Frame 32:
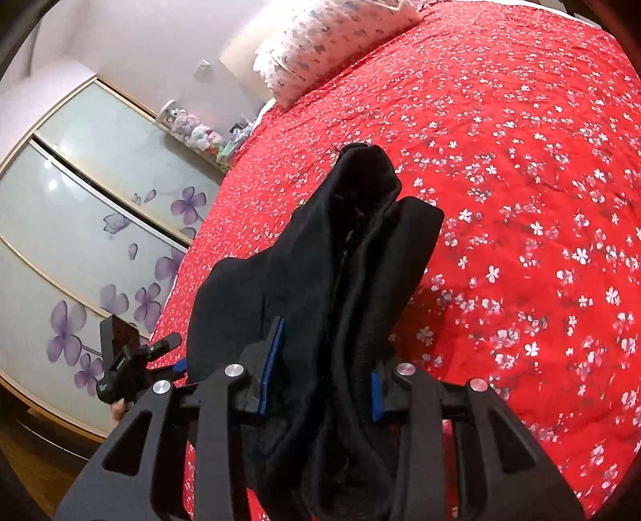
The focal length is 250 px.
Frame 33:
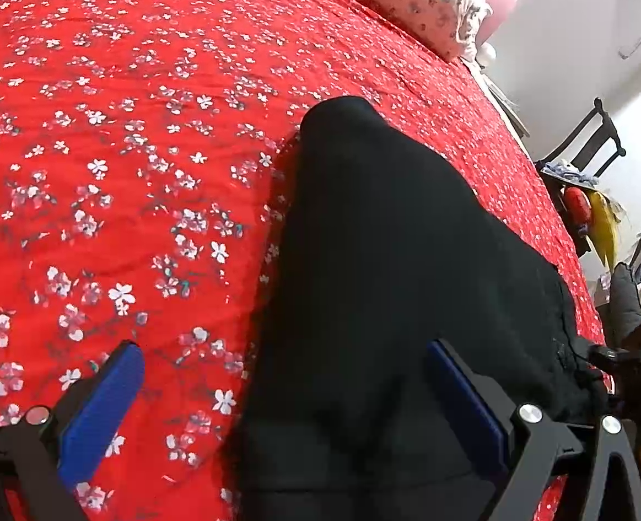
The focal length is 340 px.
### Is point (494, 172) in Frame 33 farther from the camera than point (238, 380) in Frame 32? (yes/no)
yes

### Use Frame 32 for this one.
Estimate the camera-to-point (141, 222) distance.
60.3 in

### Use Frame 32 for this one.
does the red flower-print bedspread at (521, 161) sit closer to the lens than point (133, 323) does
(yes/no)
yes

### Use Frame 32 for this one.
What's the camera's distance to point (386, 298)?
4.1 in

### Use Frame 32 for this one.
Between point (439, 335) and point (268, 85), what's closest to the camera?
point (439, 335)

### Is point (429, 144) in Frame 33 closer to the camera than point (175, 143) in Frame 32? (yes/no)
yes

